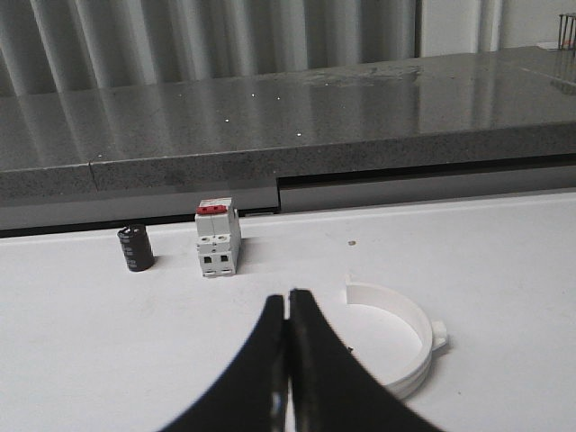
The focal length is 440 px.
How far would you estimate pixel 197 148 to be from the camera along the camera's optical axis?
22.44 inches

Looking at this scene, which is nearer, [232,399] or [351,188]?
[232,399]

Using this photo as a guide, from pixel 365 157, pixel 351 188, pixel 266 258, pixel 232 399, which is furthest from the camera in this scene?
pixel 351 188

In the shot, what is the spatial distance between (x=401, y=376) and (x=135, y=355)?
8.66 inches

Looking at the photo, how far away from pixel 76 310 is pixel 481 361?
1.220ft

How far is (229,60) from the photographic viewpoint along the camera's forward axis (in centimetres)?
108.3

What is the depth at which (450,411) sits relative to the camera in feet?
0.992

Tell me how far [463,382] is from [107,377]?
0.275m

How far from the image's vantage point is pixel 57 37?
41.04 inches

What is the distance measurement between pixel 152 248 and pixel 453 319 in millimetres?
350

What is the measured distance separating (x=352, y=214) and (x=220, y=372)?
0.944 feet

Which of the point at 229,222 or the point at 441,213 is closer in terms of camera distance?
the point at 229,222

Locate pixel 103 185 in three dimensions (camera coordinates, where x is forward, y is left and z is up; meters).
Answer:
(0.562, 0.229, 0.025)

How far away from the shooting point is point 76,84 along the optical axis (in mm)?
1099

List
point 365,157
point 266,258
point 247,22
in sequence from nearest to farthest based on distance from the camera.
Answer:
point 266,258, point 365,157, point 247,22

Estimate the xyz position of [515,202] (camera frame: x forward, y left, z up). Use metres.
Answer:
(0.563, -0.290, 0.004)

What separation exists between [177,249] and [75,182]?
0.524 ft

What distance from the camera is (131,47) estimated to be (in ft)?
3.488

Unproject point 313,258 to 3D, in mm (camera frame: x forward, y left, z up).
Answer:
(490, -32, -59)

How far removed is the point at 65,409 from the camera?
335 mm

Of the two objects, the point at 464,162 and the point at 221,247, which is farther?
the point at 464,162

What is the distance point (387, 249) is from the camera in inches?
19.38

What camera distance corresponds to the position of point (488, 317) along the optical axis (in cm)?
38.2
